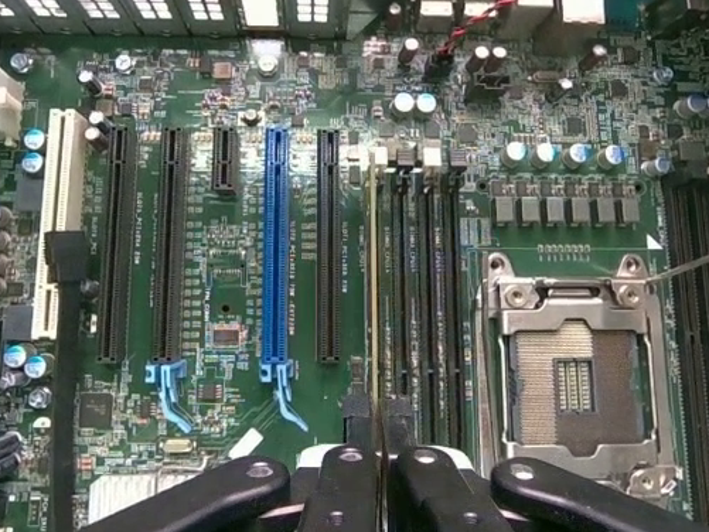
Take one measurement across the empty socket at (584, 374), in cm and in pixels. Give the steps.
Actual size ≈ 6.5 cm
Endpoints: (507, 377), (667, 371)
Size in pixels = √((667 - 507)² + (377 - 371)²) = 160 px
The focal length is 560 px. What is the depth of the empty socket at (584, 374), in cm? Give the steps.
Depth = focal length × actual size / size in pixels = 560 × 6.5 / 160 = 22.8 cm
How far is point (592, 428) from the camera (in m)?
0.212
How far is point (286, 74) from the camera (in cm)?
23.2
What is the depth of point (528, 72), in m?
0.238
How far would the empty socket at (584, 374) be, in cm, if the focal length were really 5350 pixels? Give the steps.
Depth = focal length × actual size / size in pixels = 5350 × 6.5 / 160 = 217.3 cm
